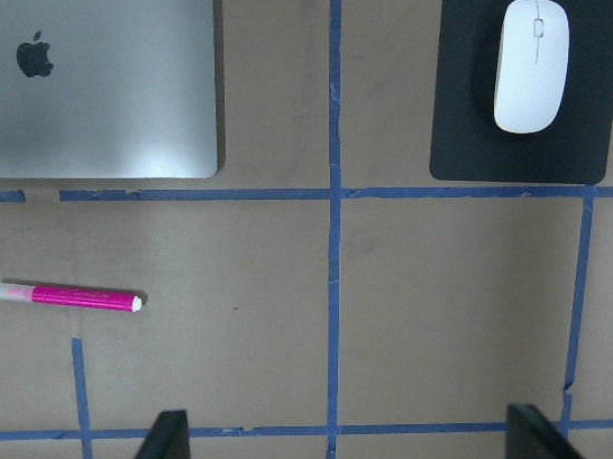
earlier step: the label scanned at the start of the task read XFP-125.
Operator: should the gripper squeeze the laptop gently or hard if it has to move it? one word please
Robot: gently
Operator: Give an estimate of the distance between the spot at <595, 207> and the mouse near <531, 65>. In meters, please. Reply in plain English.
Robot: They're about 0.15 meters apart.
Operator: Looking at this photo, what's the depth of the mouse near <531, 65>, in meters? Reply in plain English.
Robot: It's 0.45 meters away.
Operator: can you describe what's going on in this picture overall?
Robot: it's a top-down view of a tan surface marked off with strips of blue tape. a closed silver laptop is at the upper left, a white mouse sits on a dark pad at the upper right, and a pink marker or pen lies at the left. two dark gripper tips poke in at the bottom edge.
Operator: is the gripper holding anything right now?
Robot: no, nothing
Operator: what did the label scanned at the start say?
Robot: the label said XFP-125.
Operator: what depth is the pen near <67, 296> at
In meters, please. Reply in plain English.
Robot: The depth is 0.48 meters.
